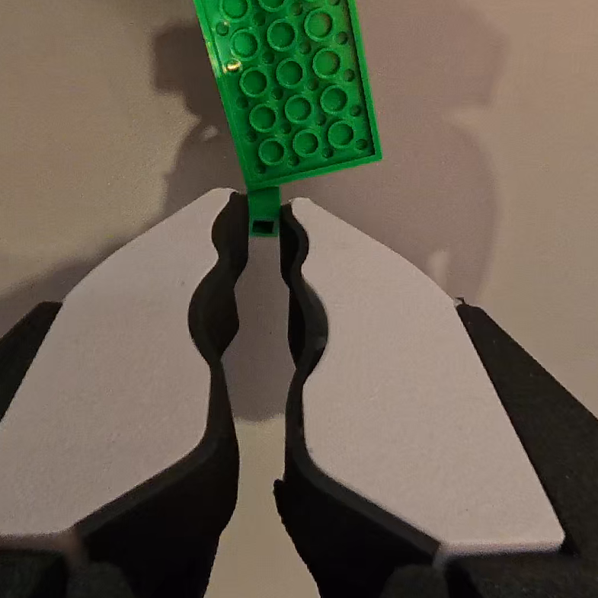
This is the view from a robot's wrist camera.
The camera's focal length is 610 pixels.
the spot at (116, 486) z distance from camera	6.9 cm
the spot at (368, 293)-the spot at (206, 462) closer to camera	The spot at (206, 462)
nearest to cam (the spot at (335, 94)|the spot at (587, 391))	The spot at (335, 94)
